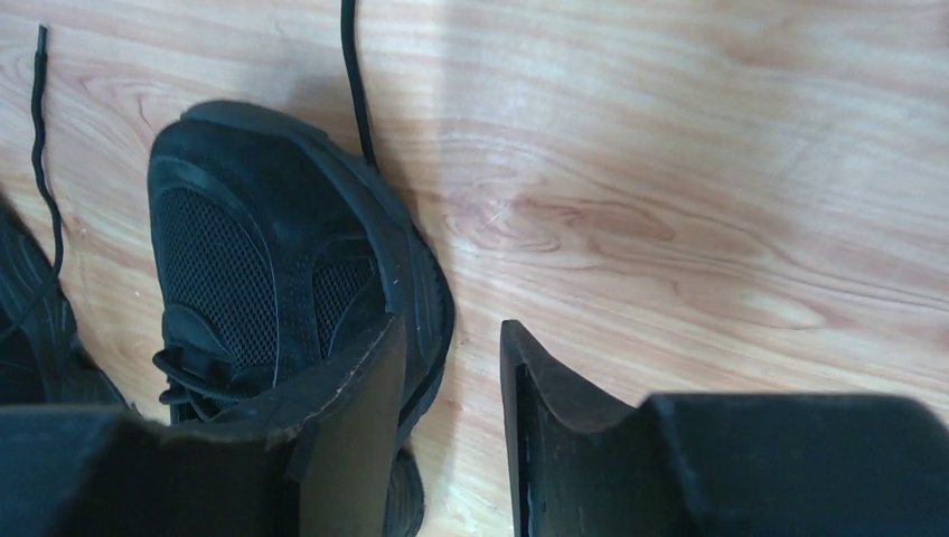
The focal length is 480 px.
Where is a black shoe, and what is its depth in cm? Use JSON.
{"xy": [294, 254], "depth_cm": 15.2}
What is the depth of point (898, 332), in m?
0.14
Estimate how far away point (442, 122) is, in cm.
16.8
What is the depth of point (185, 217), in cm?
15.2
